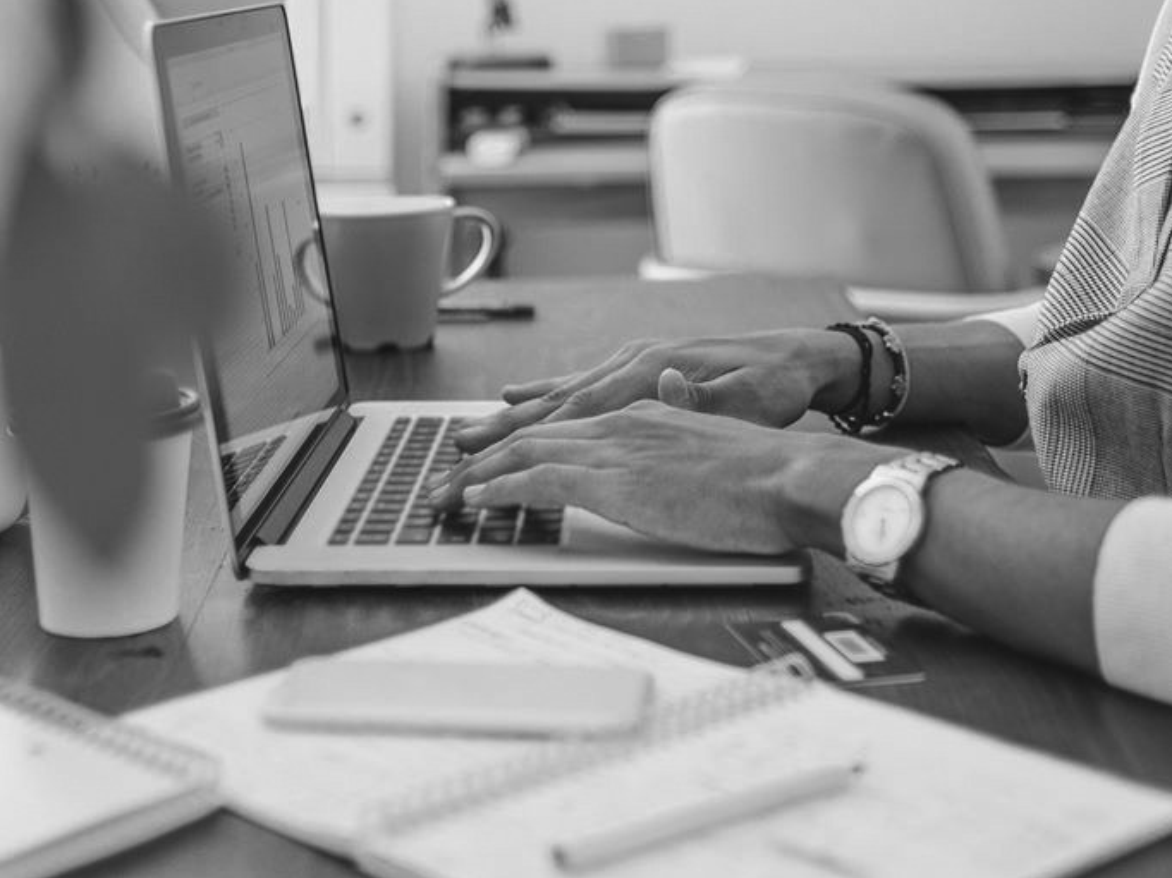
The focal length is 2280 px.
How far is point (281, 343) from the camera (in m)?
1.17
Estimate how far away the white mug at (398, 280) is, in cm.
169.6
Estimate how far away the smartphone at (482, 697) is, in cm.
84.8
